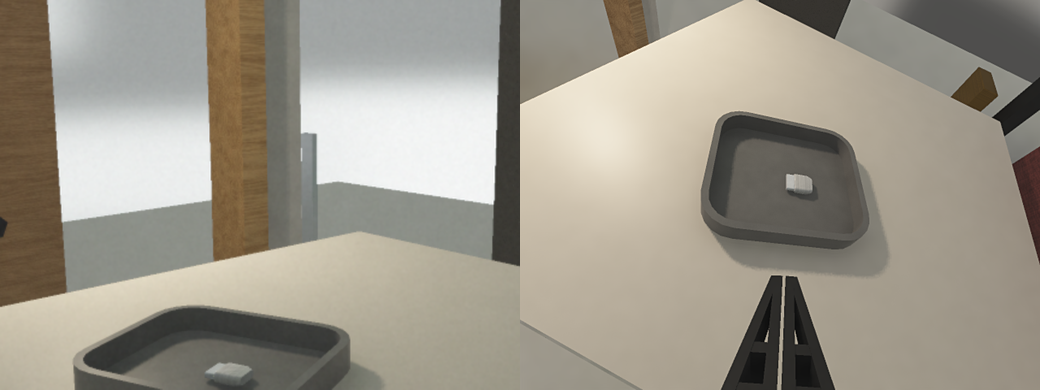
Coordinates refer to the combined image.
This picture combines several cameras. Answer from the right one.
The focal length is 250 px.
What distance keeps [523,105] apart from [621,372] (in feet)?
1.026

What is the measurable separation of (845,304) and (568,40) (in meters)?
2.182

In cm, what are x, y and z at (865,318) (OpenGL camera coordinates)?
(8.7, -12.5, -25.1)

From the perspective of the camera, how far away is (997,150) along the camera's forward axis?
0.519m

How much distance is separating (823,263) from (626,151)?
260mm

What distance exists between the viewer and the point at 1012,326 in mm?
290

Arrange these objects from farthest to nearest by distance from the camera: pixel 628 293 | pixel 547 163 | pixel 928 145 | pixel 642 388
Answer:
1. pixel 928 145
2. pixel 547 163
3. pixel 628 293
4. pixel 642 388

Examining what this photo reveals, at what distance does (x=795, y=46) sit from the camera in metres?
0.542

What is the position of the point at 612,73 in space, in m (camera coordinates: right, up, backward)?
(-0.238, 0.173, -0.350)

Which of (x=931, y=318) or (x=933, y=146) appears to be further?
(x=933, y=146)

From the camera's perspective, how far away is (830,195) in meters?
0.324

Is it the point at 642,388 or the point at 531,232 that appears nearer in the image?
the point at 642,388

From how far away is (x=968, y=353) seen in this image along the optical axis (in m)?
0.259

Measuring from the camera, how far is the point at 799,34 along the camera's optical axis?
58.0cm

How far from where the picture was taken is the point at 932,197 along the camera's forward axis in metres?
0.381

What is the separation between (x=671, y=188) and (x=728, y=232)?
0.085 m

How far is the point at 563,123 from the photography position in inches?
11.20
